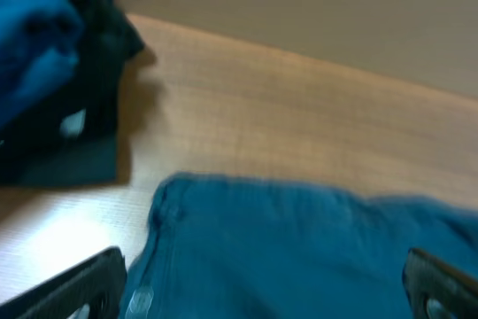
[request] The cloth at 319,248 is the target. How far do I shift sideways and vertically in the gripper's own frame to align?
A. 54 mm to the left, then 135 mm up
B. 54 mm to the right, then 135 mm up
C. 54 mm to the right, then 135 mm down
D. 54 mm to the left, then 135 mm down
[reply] C
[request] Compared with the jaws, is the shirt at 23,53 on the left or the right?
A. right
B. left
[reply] B
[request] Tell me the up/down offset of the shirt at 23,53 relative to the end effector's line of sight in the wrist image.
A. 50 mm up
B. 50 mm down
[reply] A
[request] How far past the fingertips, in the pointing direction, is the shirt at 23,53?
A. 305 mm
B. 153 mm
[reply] B
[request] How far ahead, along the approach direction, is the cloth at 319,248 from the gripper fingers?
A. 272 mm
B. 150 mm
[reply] B
